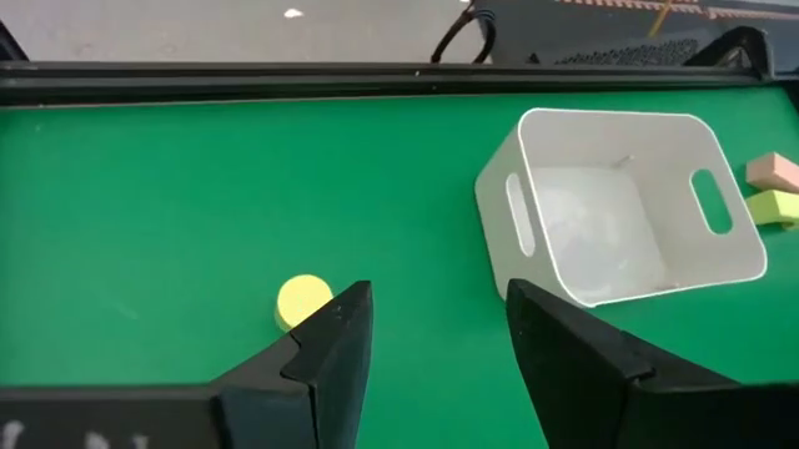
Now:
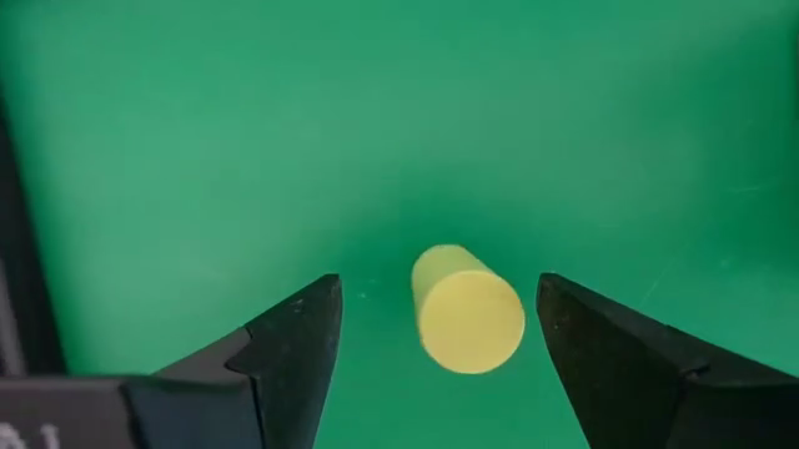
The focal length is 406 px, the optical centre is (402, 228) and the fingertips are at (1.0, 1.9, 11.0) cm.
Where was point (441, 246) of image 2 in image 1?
[300, 276]
